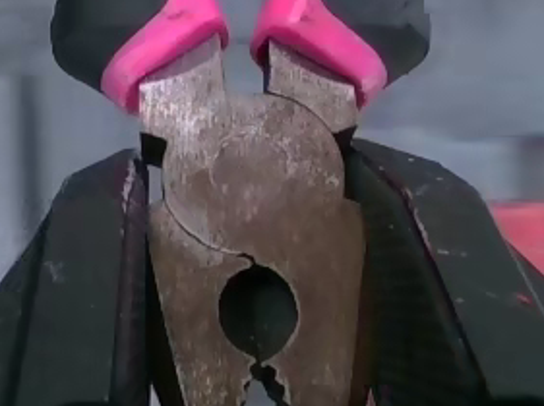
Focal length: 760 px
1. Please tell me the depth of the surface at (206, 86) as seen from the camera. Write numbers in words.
Nine centimetres
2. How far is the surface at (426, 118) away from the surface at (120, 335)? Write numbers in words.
Fifteen centimetres
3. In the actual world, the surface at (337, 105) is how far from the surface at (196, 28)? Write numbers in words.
Two centimetres
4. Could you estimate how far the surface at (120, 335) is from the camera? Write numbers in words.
Six centimetres
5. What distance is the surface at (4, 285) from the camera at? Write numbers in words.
Seven centimetres
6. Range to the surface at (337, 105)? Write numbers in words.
Nine centimetres
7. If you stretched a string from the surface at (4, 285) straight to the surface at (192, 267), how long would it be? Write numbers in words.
Two centimetres
